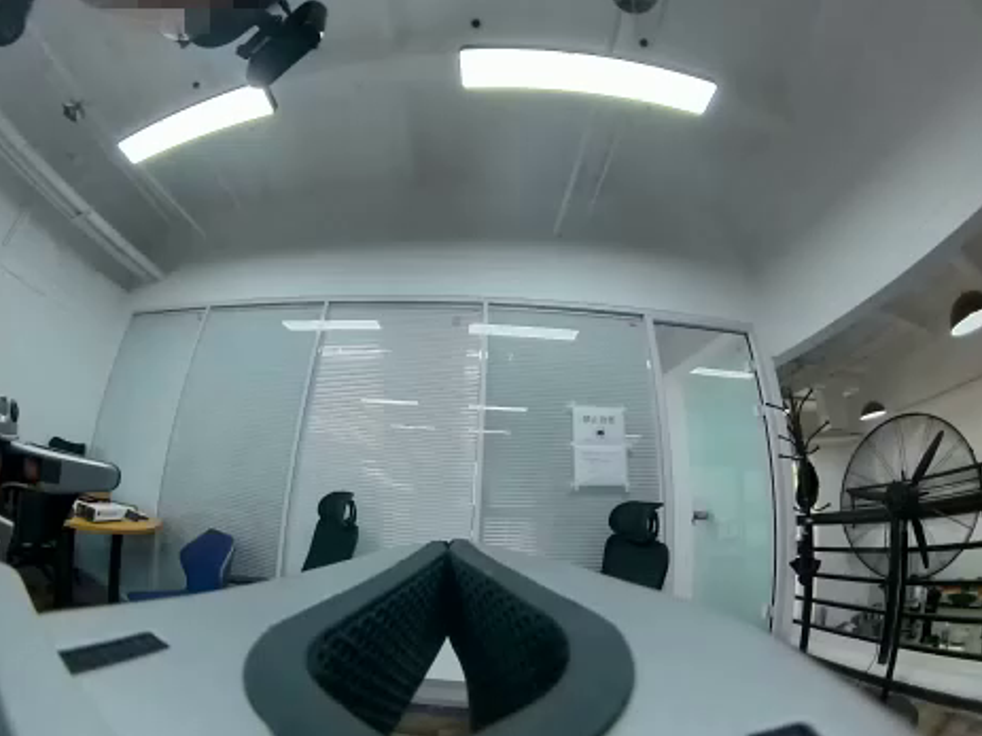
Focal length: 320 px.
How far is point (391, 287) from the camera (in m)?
2.079
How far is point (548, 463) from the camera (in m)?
1.684
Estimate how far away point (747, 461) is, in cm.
162.1
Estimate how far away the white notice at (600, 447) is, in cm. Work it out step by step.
Physical size ≈ 44.1 cm
Edge pixels: (599, 407), (601, 486)
Apparent size = sqrt((601 - 599)^2 + (486 - 407)^2) = 79 px
Distance from the camera = focal length * physical size / apparent size = 320 * 44.1 / 79 = 178.6 cm
